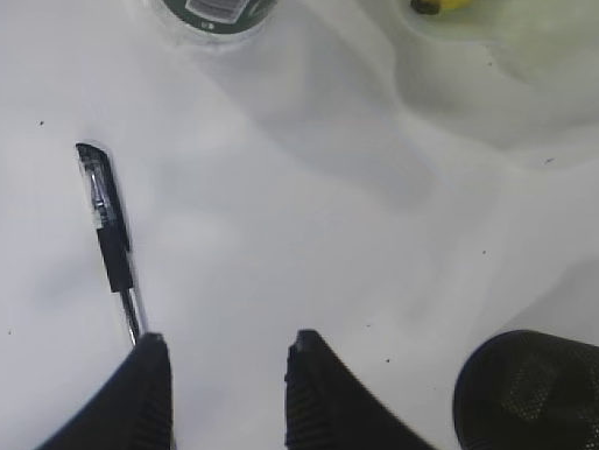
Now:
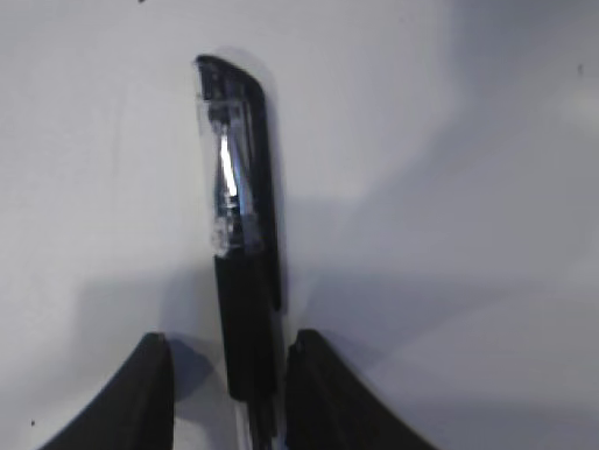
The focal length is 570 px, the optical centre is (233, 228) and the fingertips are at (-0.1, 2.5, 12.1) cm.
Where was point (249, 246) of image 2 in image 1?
[111, 221]
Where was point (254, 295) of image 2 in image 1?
[118, 241]
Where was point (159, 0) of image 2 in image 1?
[48, 123]
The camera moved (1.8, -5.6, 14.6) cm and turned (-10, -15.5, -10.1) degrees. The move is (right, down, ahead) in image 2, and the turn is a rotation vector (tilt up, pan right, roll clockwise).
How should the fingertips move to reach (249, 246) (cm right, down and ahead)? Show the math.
Same point in image 1: (111, 221)
Lens distortion: small
With the camera's turn undone = (111, 221) rotated by (10, 15.5, 10.1) degrees = (278, 113)
Shift in y = 113 - 246 = -133 px
Pixels from centre = 113 - 228 = -115 px
Depth = (focal length * move down - pixels from centre * move ahead) / shift = (570 * (-5.6) - (-115) * 14.6) / (-133) = (-3192 - (-1679)) / (-133) = -1513 / (-133) = 11.4 cm
Right of the camera = (x - centre x) * depth / focal length = (249 - 233) * 11.4 / 570 = 0.3 cm
Down from the camera = (y - centre y) * depth / focal length = (246 - 228) * 11.4 / 570 = 0.4 cm
From the fingertips = (right, down, depth) - fingertips = (0.3, 0.4, 11.4) - (-0.1, 2.5, 12.1) = (0.4, -2.1, -0.7) cm
Between the fingers? no
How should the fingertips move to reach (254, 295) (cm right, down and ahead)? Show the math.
Same point in image 1: (118, 241)
Lens distortion: small
With the camera's turn undone = (118, 241) rotated by (10, 15.5, 10.1) degrees = (281, 135)
Shift in y = 135 - 295 = -160 px
Pixels from centre = 135 - 228 = -93 px
Depth = (focal length * move down - pixels from centre * move ahead) / shift = (570 * (-5.6) - (-93) * 14.6) / (-160) = (-3192 - (-1357.8)) / (-160) = -1834.2 / (-160) = 11.5 cm
Right of the camera = (x - centre x) * depth / focal length = (254 - 233) * 11.5 / 570 = 0.4 cm
Down from the camera = (y - centre y) * depth / focal length = (295 - 228) * 11.5 / 570 = 1.4 cm
From the fingertips = (right, down, depth) - fingertips = (0.4, 1.4, 11.5) - (-0.1, 2.5, 12.1) = (0.5, -1.1, -0.6) cm
Between the fingers? maybe
